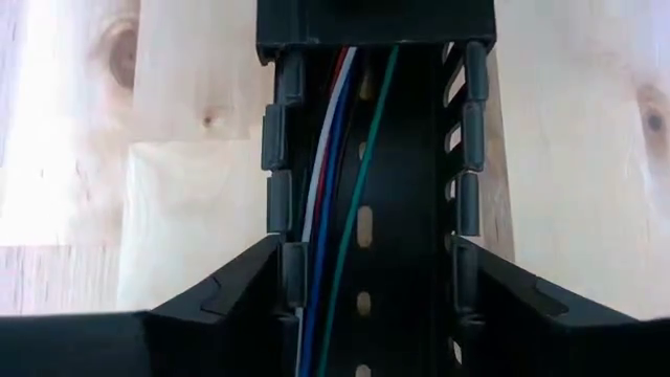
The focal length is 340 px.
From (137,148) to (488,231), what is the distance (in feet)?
0.383

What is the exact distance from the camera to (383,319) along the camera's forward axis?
9.6 cm

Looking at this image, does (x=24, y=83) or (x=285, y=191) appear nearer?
(x=285, y=191)

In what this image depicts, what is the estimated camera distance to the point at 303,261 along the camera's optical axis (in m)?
0.082

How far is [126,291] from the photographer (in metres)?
0.106

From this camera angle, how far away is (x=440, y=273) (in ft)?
0.326

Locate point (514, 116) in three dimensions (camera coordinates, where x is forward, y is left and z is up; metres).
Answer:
(0.111, -0.058, 0.025)

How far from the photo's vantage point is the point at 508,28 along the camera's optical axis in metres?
0.115

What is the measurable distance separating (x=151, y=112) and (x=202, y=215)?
40 mm

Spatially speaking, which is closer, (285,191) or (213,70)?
(285,191)

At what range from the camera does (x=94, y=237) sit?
0.356ft

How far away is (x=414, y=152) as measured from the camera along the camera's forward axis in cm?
10.0

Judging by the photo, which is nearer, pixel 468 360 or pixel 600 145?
pixel 468 360

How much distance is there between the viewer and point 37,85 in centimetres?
11.5

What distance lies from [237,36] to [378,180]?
0.071 m

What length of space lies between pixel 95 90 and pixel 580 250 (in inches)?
6.59

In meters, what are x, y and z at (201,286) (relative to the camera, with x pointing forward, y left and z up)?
(0.069, 0.028, -0.019)
